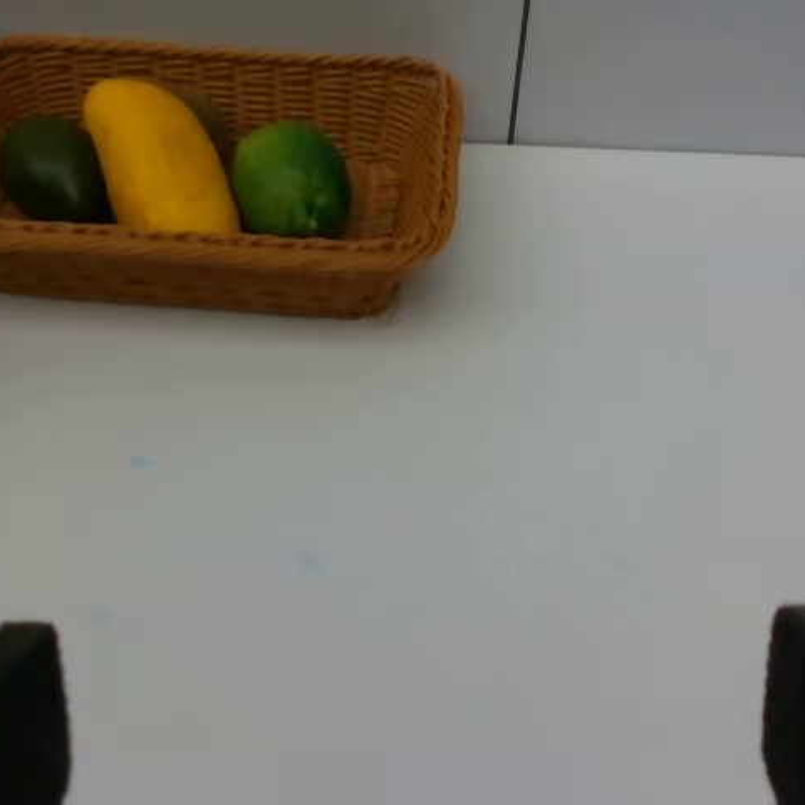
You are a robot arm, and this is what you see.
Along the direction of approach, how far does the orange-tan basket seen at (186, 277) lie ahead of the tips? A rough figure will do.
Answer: Approx. 40 centimeters.
